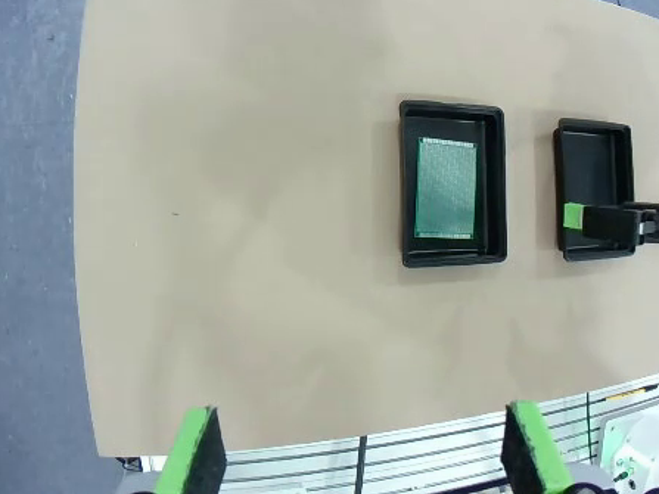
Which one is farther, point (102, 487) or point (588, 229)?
point (102, 487)

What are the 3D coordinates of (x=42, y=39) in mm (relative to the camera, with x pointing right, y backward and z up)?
(-816, -1267, 582)

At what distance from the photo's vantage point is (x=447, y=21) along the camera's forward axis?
0.618 m

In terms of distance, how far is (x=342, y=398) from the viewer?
2.016 feet

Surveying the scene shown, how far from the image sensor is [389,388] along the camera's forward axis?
62.9 cm

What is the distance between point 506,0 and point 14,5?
1346mm

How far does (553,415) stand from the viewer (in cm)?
85.7

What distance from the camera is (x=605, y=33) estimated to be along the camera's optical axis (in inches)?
26.86

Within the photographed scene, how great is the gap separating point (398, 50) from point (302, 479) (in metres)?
0.617

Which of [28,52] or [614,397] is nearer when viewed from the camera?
[614,397]

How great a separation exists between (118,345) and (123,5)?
1.238 feet

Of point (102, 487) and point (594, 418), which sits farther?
point (102, 487)

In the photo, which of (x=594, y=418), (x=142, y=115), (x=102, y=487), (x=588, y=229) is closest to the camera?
(x=588, y=229)

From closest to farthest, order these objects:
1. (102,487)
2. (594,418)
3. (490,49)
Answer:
(490,49) < (594,418) < (102,487)

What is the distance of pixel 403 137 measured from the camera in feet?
1.929

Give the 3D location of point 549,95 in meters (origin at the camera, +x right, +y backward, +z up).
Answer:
(0.296, -0.661, 0.208)

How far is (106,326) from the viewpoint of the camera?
544 mm

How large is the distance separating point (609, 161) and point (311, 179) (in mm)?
441

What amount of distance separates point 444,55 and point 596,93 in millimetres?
252

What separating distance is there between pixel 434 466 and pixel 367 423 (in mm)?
264

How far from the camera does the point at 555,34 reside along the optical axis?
659 millimetres

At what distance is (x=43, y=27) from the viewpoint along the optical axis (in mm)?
1264

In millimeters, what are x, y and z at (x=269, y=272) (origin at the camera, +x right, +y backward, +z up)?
(-67, -585, -28)
